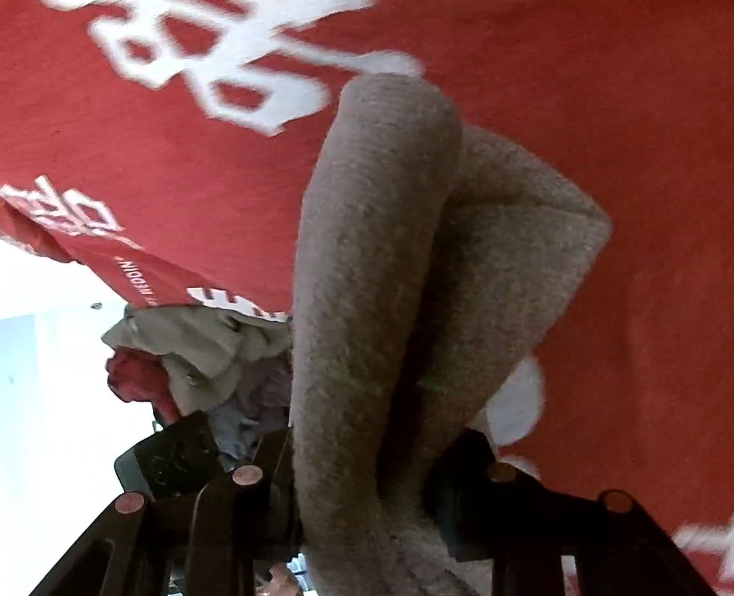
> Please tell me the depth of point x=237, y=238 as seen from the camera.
around 43.9cm
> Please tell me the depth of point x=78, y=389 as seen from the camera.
around 283.6cm
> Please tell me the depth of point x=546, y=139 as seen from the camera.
around 17.3cm
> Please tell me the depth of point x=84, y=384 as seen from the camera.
around 288.3cm
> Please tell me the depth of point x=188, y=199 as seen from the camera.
around 35.0cm
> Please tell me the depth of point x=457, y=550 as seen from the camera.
around 7.1cm
